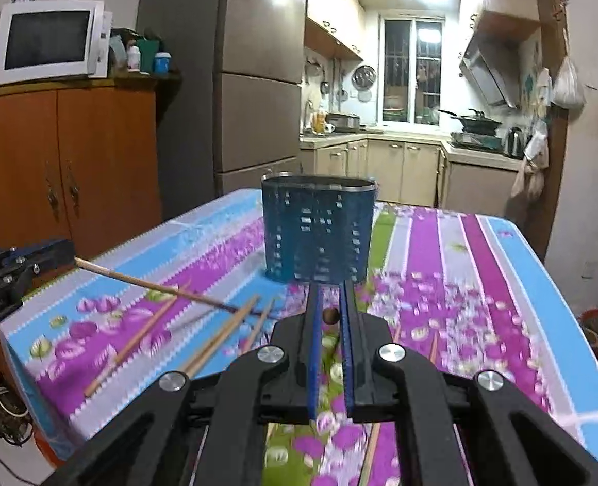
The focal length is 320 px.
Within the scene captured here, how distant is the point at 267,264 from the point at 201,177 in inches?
30.93

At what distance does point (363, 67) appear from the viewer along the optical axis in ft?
10.669

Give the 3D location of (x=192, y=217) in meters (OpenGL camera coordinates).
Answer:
(-0.252, 0.057, -0.718)

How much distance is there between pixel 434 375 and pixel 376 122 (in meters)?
3.806

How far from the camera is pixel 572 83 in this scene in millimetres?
890

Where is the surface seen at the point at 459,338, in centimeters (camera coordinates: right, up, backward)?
(18.0, -11.3, -31.9)

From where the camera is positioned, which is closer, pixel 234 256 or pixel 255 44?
pixel 234 256

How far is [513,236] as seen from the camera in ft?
1.940

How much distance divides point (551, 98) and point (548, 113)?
0.120 metres

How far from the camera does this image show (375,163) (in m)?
3.199

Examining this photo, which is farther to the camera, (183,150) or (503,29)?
(503,29)

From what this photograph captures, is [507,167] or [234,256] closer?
[234,256]

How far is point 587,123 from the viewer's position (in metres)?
0.951

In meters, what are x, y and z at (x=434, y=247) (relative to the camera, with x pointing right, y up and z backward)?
(0.253, -0.011, -0.555)

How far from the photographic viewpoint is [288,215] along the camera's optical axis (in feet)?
1.343

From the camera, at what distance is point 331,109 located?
11.393ft

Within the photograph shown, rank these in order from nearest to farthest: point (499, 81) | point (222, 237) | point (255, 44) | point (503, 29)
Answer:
1. point (222, 237)
2. point (255, 44)
3. point (503, 29)
4. point (499, 81)

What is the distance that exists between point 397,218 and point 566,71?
1235mm

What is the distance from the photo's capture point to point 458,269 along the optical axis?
47.2 centimetres

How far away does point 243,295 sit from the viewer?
420mm

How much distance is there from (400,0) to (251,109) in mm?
2815

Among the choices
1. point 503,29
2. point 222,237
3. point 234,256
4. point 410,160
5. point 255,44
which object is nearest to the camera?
point 234,256
